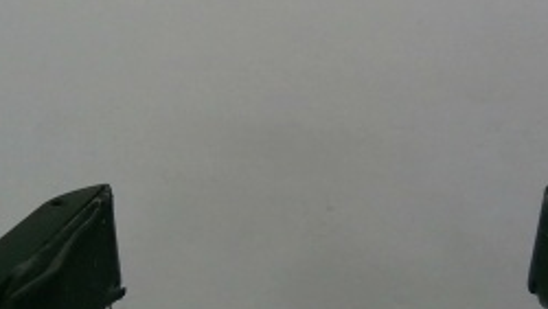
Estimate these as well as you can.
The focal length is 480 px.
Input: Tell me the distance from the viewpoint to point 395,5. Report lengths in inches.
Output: The depth is 9.3 in.
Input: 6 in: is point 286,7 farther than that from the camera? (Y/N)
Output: Y
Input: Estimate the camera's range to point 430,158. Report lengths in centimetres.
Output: Around 18.0 cm.
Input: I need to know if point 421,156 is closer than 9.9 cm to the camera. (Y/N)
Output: N
